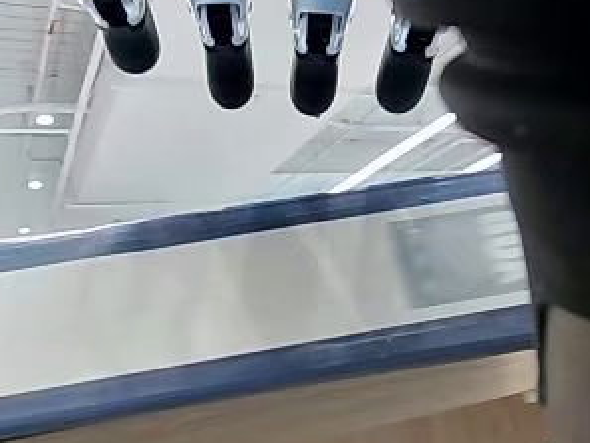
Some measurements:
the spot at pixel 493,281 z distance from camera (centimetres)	11.7
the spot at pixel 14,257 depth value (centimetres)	10.6
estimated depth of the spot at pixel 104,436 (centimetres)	11.8
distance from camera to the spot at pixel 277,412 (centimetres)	12.7
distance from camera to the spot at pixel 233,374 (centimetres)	11.0
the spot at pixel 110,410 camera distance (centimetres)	10.6
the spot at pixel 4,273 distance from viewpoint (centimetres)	10.4
